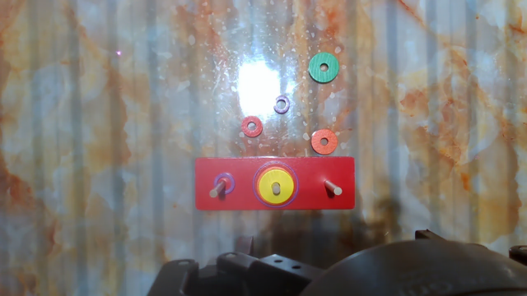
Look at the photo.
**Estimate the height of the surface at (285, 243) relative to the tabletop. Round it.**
0.00 m

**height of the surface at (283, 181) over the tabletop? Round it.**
0.04 m

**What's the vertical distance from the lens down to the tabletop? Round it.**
0.43 m

